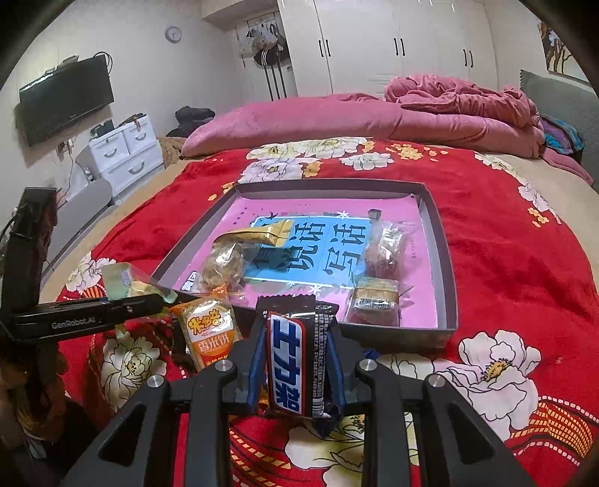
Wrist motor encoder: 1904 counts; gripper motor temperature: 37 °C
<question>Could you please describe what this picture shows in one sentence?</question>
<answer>A robot gripper holds a dark snack bar over a bed with a red floral cover, where a shallow box contains several wrapped snacks, with white cupboards and a wall-mounted screen in the background.</answer>
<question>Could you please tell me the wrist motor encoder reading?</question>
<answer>1904 counts</answer>
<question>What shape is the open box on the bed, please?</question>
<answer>Rectangular and shallow</answer>
<question>depth from camera for the orange rice-cracker packet near (212, 330)
Answer in m.</question>
<answer>0.153 m</answer>
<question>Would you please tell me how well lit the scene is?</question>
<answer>The room is evenly and fairly brightly lit.</answer>
<question>Estimate how far from the lens the point near (228, 259) is. Answer in m.</question>
<answer>0.222 m</answer>
